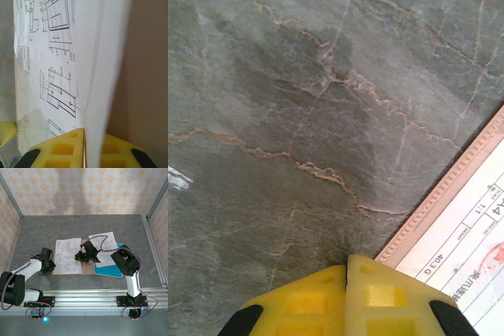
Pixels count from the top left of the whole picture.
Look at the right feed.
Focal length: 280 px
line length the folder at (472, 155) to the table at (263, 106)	0.07 m
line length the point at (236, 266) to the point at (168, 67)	0.06 m
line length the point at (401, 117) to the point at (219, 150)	0.05 m
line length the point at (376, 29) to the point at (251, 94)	0.04 m
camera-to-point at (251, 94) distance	0.07 m
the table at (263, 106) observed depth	0.07 m
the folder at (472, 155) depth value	0.09 m
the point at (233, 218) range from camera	0.08 m
